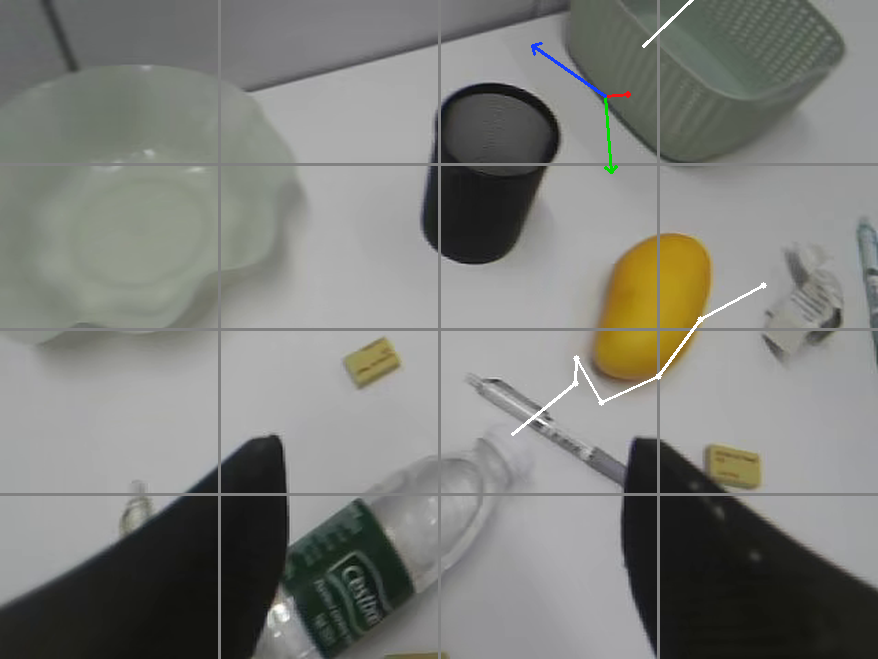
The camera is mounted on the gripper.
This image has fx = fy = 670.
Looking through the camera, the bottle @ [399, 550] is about 34.2 centimeters away.
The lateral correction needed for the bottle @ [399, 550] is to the left.
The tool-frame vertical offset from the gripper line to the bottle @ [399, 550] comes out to 16.6 centimeters down.
